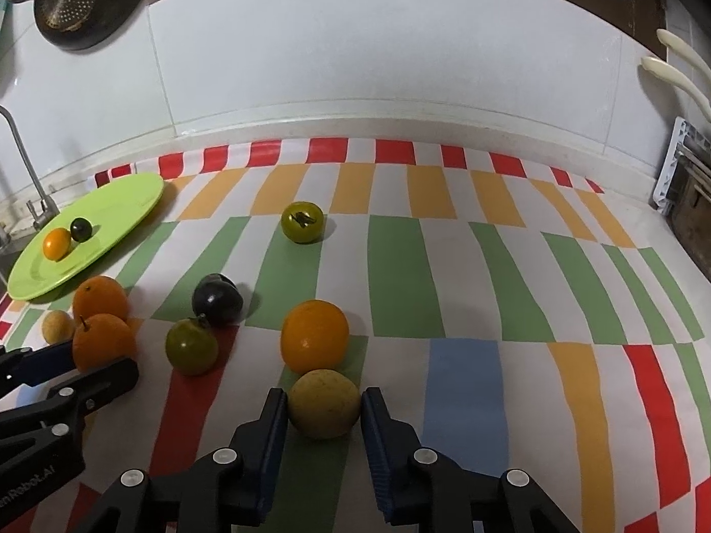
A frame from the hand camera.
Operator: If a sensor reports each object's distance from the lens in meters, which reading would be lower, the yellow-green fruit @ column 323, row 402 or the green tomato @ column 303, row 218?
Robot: the yellow-green fruit
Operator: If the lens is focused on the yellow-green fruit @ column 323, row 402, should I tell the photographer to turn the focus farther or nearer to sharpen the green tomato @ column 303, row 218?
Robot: farther
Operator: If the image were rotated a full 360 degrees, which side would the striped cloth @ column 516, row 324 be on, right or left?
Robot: right
